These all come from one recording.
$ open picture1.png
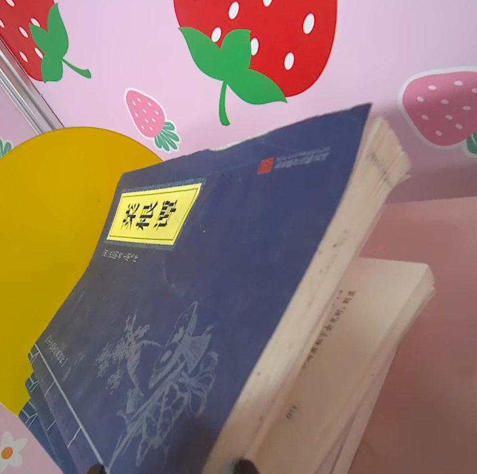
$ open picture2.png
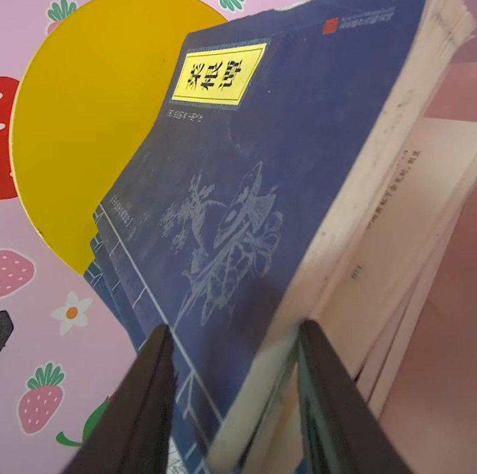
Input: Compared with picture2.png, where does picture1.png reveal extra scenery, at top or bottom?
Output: top
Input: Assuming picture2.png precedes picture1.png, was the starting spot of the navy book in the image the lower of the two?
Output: no
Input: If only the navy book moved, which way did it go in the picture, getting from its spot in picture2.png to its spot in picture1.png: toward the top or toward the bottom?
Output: toward the bottom
